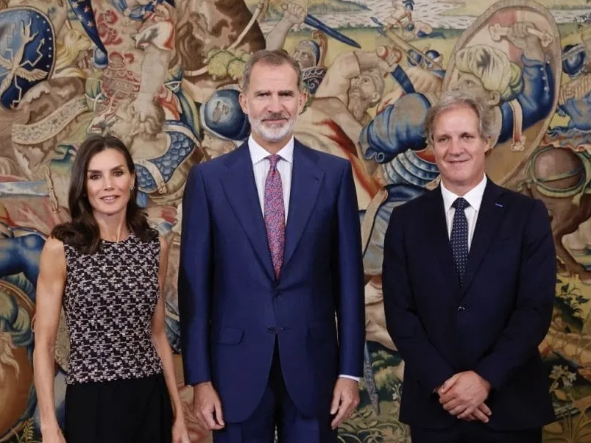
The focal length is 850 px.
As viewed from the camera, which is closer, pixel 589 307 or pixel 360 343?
pixel 360 343

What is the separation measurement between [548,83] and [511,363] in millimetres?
2034

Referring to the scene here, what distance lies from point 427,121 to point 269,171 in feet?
1.90

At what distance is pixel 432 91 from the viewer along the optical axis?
163 inches

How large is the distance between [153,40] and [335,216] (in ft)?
6.06

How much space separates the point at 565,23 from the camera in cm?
415

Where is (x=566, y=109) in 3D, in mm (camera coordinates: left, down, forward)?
(-1325, -549, 4160)

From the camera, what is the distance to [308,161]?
2.64 metres

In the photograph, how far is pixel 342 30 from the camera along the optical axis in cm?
409

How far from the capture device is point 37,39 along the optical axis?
4019mm

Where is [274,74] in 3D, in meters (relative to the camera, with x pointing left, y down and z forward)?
(0.06, -0.45, 2.58)

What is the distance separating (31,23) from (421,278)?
7.88ft

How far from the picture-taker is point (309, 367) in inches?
99.9

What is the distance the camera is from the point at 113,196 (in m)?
2.55

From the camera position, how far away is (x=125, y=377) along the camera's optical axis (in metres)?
2.49

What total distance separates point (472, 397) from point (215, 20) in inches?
91.5

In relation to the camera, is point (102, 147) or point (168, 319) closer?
point (102, 147)

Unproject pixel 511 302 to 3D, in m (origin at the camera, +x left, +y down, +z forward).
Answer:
(-0.68, 0.26, 2.66)

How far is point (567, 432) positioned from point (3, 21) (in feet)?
11.2

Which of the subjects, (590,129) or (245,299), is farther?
(590,129)

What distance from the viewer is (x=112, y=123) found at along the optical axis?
4062mm
